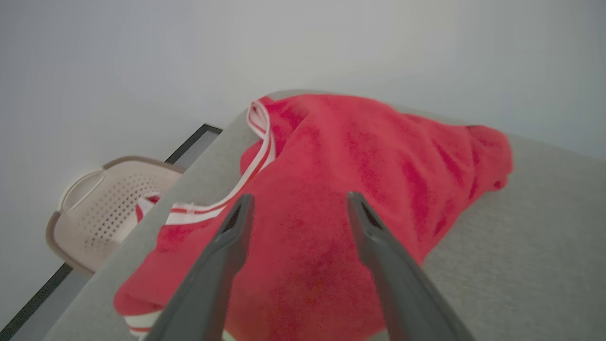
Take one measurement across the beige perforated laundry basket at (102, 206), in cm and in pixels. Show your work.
Physical span ≈ 26.0 cm
Endpoints: (59, 256), (145, 158)
Span in pixels = sqrt((145 - 59)^2 + (256 - 158)^2) = 130 px
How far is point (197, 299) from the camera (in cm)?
5.9
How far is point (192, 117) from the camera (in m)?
0.753
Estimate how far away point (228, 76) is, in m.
0.597
